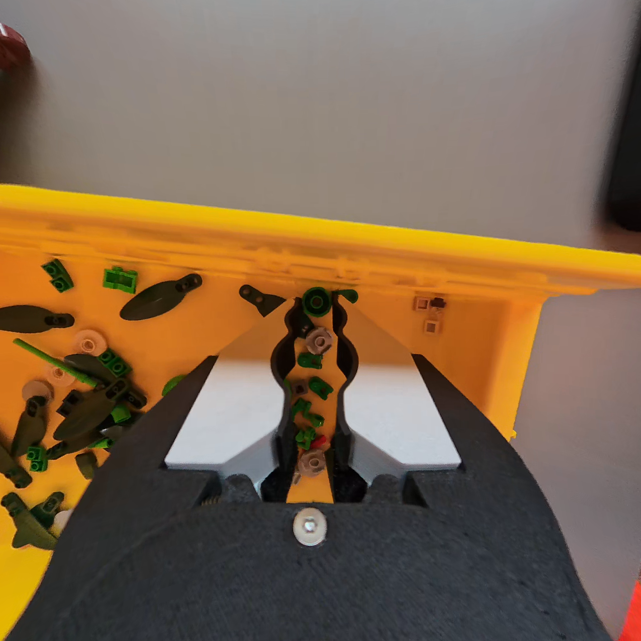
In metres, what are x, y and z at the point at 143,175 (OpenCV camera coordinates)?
(-0.092, -0.075, 0.151)

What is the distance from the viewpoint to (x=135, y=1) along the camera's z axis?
0.456ft

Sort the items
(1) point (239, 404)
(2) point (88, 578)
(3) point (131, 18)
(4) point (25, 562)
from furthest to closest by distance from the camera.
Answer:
(4) point (25, 562) > (3) point (131, 18) > (1) point (239, 404) > (2) point (88, 578)

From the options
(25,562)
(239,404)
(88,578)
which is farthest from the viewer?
(25,562)

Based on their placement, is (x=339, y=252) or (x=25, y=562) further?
(x=25, y=562)

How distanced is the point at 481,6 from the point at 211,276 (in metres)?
0.19

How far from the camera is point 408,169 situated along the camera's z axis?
6.02 inches

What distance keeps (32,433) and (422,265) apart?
0.739 feet

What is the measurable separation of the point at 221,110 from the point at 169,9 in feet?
0.16

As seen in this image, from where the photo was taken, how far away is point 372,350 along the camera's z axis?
9.7 centimetres

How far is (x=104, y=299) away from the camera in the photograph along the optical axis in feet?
0.52

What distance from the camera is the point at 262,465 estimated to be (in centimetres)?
7.1

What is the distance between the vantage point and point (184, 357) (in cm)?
16.3

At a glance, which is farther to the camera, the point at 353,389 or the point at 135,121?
the point at 135,121

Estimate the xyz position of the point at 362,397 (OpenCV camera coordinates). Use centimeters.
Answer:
(1.2, 2.1, 7.9)

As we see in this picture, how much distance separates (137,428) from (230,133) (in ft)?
0.47

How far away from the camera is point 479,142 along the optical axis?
151 mm

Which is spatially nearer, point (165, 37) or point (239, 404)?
point (239, 404)

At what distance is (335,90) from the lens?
0.481 feet

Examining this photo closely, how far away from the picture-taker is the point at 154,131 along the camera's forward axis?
148 mm

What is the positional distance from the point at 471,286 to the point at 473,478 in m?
0.06

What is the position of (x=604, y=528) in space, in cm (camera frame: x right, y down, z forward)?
(18.6, 13.6, 18.8)

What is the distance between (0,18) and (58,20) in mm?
27
